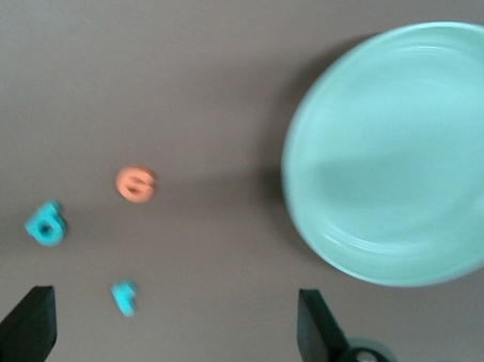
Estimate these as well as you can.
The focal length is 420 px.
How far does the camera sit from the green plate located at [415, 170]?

about 31.8 centimetres

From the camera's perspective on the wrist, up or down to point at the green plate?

up

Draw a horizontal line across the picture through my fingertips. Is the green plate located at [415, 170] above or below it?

above

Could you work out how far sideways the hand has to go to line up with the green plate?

right: 17.2 centimetres

